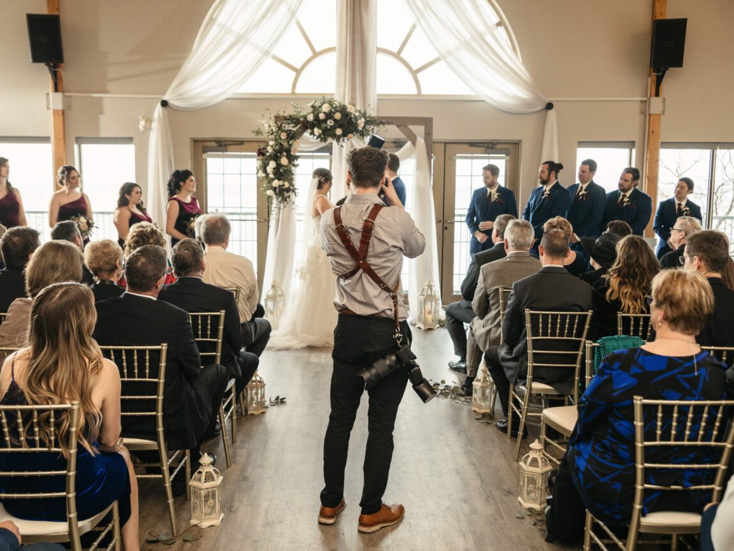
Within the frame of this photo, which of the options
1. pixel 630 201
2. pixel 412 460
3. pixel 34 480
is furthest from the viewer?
pixel 630 201

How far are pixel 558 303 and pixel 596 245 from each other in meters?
0.95

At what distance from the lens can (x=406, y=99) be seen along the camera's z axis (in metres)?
8.44

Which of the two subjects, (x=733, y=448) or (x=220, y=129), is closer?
(x=733, y=448)

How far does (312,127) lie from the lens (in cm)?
665

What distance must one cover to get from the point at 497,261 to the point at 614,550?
2.07 metres

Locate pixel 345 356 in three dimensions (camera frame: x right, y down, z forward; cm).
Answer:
(-9, 35, 304)

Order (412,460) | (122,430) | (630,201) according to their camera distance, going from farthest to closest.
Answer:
(630,201), (412,460), (122,430)

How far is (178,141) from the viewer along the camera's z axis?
333 inches

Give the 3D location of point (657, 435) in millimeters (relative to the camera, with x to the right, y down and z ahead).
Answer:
(947, 522, 2291)

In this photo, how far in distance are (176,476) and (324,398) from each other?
1.59m

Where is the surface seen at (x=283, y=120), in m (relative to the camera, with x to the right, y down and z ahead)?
(-0.80, -1.48, 6.71)

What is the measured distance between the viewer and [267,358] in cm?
622

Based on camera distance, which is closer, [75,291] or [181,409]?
[75,291]

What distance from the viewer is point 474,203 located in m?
7.68

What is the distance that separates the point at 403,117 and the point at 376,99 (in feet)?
1.24

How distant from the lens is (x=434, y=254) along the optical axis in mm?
7728

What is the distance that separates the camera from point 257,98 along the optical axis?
8429mm

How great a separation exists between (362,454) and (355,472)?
244 millimetres

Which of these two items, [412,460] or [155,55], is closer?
[412,460]

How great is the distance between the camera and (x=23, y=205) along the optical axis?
7.93 meters

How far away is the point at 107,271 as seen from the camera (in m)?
3.54

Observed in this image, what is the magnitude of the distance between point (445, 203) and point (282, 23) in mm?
2856
